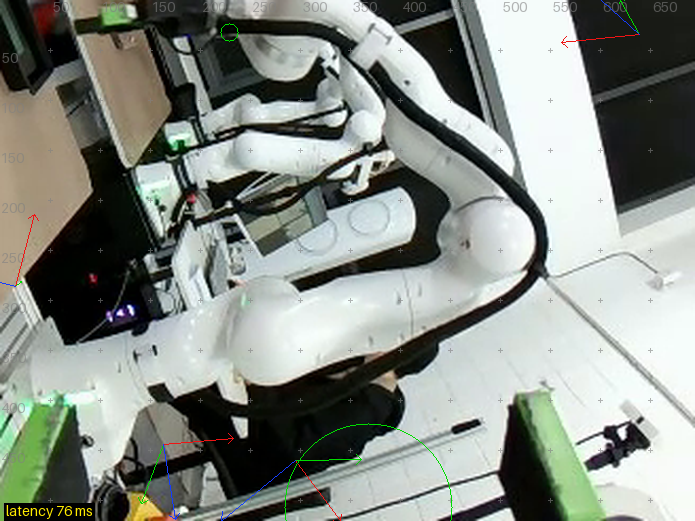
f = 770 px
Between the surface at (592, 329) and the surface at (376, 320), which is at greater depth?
My answer is the surface at (592, 329).

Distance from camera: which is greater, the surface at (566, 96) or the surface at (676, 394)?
The surface at (566, 96) is farther.

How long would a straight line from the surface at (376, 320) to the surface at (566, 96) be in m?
Straight line: 4.39 m.

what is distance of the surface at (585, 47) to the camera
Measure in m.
Approximately 5.09 m.

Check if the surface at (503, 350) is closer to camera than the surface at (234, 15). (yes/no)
No

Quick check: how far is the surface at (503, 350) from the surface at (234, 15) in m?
I'd say 4.02 m.

